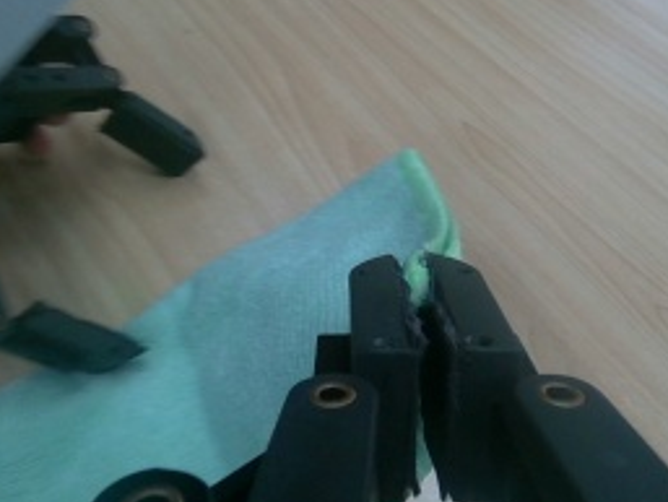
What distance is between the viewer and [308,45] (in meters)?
0.317

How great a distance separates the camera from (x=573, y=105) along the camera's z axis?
0.963 feet

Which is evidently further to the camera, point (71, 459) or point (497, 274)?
point (497, 274)

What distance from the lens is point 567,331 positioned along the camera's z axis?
0.220 m

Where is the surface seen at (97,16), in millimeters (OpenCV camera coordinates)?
(-133, -132, 328)

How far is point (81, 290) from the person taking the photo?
0.229 meters

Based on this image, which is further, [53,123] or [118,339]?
[53,123]

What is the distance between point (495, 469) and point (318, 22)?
30.1cm

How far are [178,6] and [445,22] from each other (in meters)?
0.155

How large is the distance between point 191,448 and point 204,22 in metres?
0.239

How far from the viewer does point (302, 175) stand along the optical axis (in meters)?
0.264

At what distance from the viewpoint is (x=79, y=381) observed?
8.17 inches

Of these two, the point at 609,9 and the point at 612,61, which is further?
the point at 609,9

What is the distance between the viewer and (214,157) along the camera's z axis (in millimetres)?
270

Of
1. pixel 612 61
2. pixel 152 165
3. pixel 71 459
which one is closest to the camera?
pixel 71 459

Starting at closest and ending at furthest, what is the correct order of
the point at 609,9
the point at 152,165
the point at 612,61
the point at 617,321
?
the point at 617,321 → the point at 152,165 → the point at 612,61 → the point at 609,9

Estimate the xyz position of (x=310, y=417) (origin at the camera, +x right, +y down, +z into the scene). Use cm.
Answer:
(-0.3, 2.0, 6.7)

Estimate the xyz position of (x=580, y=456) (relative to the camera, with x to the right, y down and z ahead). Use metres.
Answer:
(0.026, 0.022, 0.057)

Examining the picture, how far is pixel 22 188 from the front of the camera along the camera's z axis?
0.258 meters

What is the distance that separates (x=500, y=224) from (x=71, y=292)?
18.2 cm

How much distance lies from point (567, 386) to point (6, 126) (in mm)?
210

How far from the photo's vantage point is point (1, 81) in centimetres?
19.5
